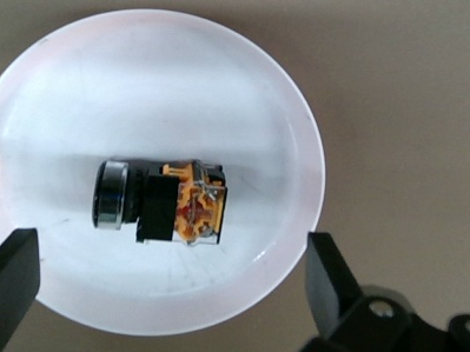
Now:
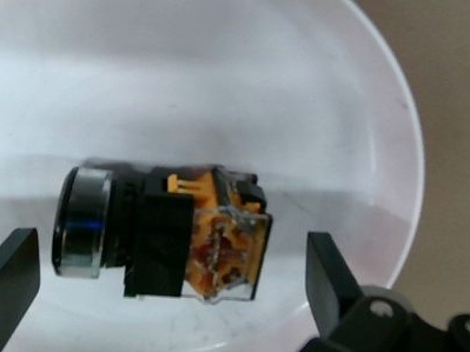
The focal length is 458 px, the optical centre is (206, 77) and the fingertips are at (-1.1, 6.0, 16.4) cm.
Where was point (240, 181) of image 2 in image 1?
[210, 169]
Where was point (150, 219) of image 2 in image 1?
[152, 192]
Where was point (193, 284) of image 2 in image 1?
[180, 232]
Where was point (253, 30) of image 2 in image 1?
[215, 72]
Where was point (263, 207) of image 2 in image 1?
[223, 183]
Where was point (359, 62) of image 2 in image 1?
[281, 91]
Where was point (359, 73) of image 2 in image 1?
[282, 98]
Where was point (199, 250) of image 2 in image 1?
[182, 210]
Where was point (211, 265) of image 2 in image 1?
[191, 220]
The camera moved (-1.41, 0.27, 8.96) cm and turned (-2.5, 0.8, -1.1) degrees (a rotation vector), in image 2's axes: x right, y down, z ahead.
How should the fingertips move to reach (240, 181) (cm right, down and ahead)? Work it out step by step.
Match in image 1: (210, 169)
Lens distortion: small
Without the rotation = (210, 169) rotated by (2.5, -0.8, 1.1) degrees = (202, 148)
Shift in x = 202 − 240 = -38 px
Pixels from centre = 202 − 206 = -4 px
Depth = (focal length × move right − pixels from centre × move ahead) / shift = (458 × (-1.41) − (-4) × 8.96) / (-38) = (-645.78 − (-35.84)) / (-38) = -609.94 / (-38) = 16.1 cm
Right of the camera = (x − centre x) × depth / focal length = (240 − 206) × 16.1 / 458 = 1.2 cm
Down from the camera = (y − centre y) × depth / focal length = (181 − 77) × 16.1 / 458 = 3.7 cm
From the fingertips = (right, down, depth) − fingertips = (1.2, 3.7, 16.1) − (-1.1, 6.0, 16.4) = (2.3, -2.3, -0.3) cm
Between the fingers? no
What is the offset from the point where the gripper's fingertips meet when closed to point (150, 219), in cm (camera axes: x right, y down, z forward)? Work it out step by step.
Match in image 1: (152, 192)
Lens distortion: small
Without the rotation = (152, 192) rotated by (2.5, -0.8, 1.1) degrees = (144, 170)
Shift in y = 170 − 219 = -49 px
Pixels from centre = 170 − 77 = 93 px
Depth = (focal length × move down − pixels from centre × move ahead) / shift = (458 × 0.27 − 93 × 8.96) / (-49) = (123.66 − 833.28) / (-49) = -709.62 / (-49) = 14.5 cm
Right of the camera = (x − centre x) × depth / focal length = (150 − 206) × 14.5 / 458 = -1.8 cm
Down from the camera = (y − centre y) × depth / focal length = (219 − 77) × 14.5 / 458 = 4.5 cm
From the fingertips = (right, down, depth) − fingertips = (-1.8, 4.5, 14.5) − (-1.1, 6.0, 16.4) = (-0.7, -1.5, -1.9) cm
Between the fingers? maybe
